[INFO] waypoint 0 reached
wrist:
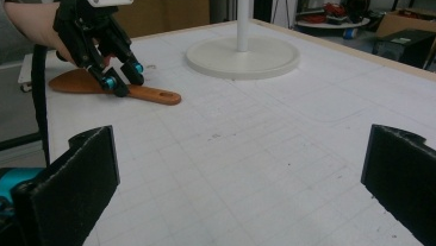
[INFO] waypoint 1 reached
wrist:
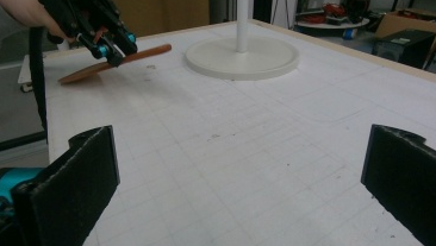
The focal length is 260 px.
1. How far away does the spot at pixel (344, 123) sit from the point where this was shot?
0.304 metres.
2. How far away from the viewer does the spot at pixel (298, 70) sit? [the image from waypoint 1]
0.435 metres.
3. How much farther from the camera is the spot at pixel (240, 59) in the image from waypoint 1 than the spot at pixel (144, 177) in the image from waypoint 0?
0.217 metres.
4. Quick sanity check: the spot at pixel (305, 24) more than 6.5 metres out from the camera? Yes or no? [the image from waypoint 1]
No.
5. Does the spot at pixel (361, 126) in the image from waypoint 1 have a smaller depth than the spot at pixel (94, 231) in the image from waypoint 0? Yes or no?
No.
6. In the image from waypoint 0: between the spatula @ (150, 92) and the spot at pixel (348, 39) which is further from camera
The spot at pixel (348, 39).
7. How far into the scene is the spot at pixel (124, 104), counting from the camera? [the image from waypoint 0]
0.349 metres.
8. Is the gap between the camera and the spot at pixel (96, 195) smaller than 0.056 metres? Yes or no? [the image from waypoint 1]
No.
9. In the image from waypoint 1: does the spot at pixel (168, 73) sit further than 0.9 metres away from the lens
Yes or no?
No.
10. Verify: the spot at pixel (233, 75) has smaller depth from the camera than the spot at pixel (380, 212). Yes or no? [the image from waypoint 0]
No.
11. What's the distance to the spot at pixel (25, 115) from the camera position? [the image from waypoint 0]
1.612 metres.
